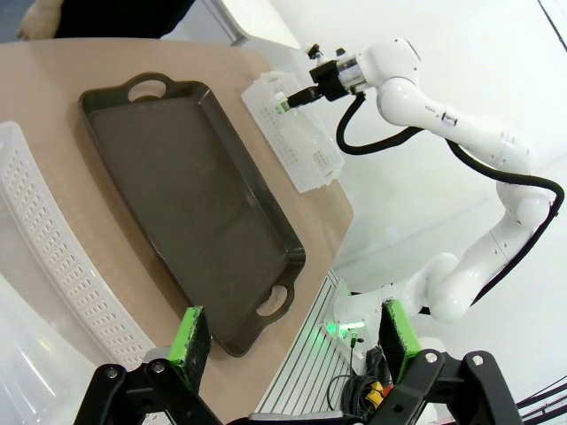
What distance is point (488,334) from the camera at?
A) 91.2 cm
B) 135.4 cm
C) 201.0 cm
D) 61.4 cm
B) 135.4 cm
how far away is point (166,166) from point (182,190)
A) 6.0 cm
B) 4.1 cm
B) 4.1 cm
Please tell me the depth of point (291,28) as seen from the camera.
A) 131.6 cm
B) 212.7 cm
A) 131.6 cm
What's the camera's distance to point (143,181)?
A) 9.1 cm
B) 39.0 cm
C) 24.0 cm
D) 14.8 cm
B) 39.0 cm
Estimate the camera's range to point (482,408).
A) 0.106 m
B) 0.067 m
B) 0.067 m
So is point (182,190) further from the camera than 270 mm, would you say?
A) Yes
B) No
A) Yes
